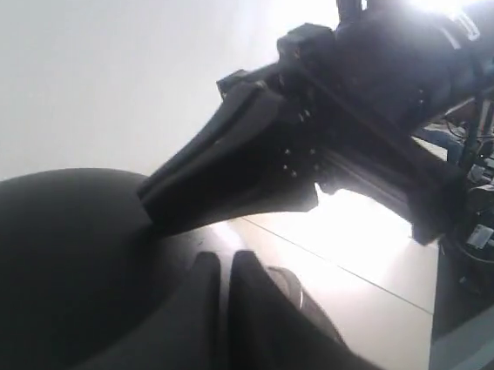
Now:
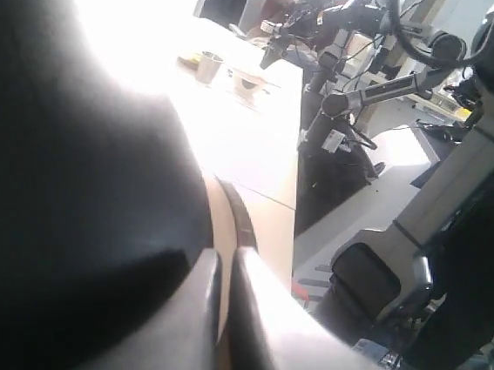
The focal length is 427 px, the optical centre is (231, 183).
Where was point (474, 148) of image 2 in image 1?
out of view
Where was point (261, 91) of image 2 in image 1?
hidden
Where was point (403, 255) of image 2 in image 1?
out of view
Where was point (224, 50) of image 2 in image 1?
hidden
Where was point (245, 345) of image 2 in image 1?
on the gripper
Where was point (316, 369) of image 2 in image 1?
on the gripper
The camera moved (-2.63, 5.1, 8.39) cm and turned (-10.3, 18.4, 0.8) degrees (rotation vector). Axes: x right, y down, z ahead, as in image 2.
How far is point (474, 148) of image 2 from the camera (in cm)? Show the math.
Match in image 1: out of view, so can't triangulate
Estimated depth ~ 41.2 cm
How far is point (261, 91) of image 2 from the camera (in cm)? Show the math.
Match in image 1: hidden, so can't triangulate
Estimated depth ~ 131.0 cm
